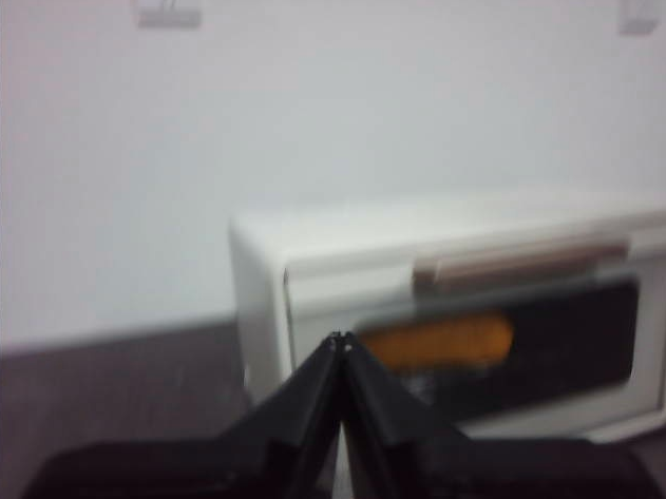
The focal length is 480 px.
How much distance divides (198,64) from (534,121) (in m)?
0.542

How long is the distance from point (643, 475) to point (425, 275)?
0.694 feet

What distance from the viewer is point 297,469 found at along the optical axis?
0.234ft

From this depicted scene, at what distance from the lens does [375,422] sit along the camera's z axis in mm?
84

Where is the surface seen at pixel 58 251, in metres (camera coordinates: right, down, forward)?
(-0.383, 0.003, 0.680)

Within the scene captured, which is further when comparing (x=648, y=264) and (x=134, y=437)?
(x=134, y=437)

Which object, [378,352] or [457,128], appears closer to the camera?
[378,352]

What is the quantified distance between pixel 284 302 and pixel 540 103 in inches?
27.99

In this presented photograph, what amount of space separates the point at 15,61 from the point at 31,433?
1.482 ft

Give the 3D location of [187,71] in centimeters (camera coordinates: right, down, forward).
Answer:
(-19.8, -24.3, 65.9)

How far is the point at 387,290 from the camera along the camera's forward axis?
272 millimetres

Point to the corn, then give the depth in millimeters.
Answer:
(438, 341), 293 millimeters

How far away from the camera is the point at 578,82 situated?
0.808 m

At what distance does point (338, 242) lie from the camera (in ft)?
0.910

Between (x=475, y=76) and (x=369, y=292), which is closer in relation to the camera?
(x=369, y=292)

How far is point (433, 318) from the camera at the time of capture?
287 mm

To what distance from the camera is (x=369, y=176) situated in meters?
0.759

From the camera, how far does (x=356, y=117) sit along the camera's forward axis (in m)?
0.728
